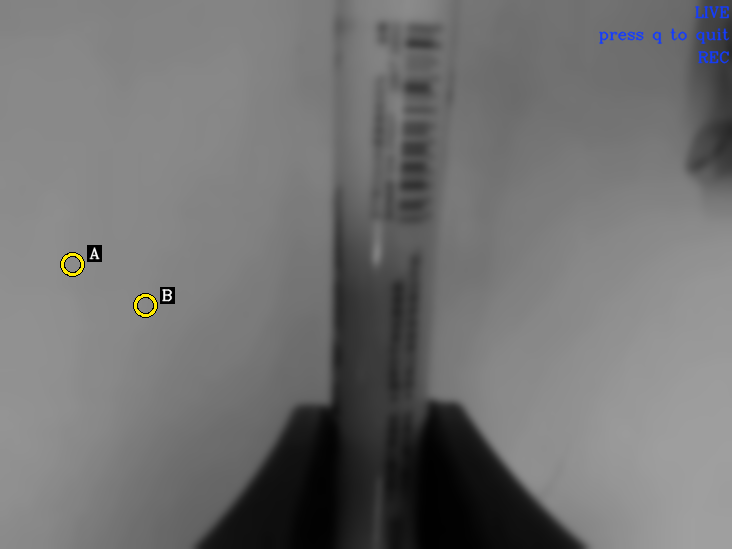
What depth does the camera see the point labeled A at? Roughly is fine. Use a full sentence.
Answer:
The point labeled A lies at roughly 23 cm from the camera.
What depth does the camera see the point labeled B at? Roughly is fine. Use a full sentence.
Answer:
From the viewpoint of this photo, the point labeled B is 24 cm away.
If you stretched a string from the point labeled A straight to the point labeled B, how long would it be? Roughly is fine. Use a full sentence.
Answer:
The vector from the point labeled A to the point labeled B has a length of 3 cm.
